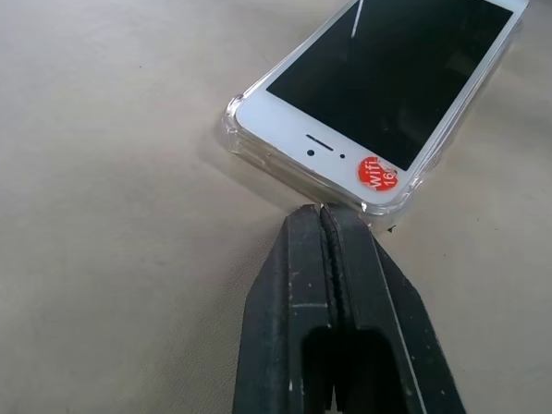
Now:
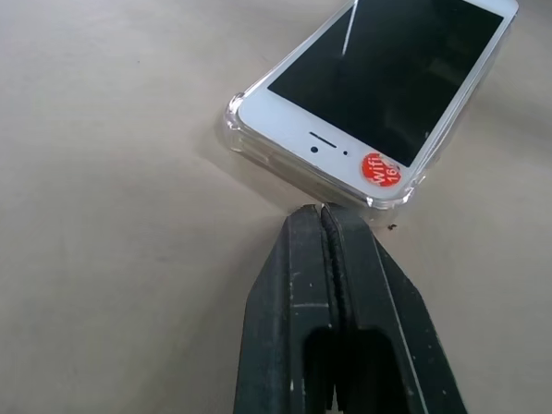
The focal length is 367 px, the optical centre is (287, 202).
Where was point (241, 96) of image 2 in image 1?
[240, 98]
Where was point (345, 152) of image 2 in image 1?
[342, 156]
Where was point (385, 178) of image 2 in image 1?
[381, 183]
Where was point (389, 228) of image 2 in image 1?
[389, 230]
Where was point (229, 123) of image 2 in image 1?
[227, 126]
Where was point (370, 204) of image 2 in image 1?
[365, 210]
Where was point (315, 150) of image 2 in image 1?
[312, 153]
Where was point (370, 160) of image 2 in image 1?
[367, 163]
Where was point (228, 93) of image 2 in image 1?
[228, 95]
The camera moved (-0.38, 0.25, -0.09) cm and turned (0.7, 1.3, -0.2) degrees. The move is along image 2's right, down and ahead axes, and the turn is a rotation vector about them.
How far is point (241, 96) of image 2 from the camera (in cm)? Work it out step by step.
Same point in image 1: (240, 98)
Lens distortion: small
Without the rotation = (240, 98) rotated by (-0.7, -1.3, 0.2) degrees = (232, 102)
Disparity in x = 232 - 241 = -9 px, too small to triangulate
Depth by eye ≈ 11.7 cm
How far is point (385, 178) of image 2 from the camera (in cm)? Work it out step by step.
Same point in image 1: (381, 183)
Lens distortion: small
Without the rotation = (381, 183) rotated by (-0.7, -1.3, 0.2) degrees = (372, 188)
Disparity in x = 372 - 385 = -13 px
Pixels from centre = 372 - 287 = 85 px
Depth = (focal length * move right - pixels from centre * move ahead) / disparity = (367 * (-0.38) - 85 * (-0.09)) / (-13) = (-139.46 - (-7.65)) / (-13) = -131.81 / (-13) = 10.1 cm
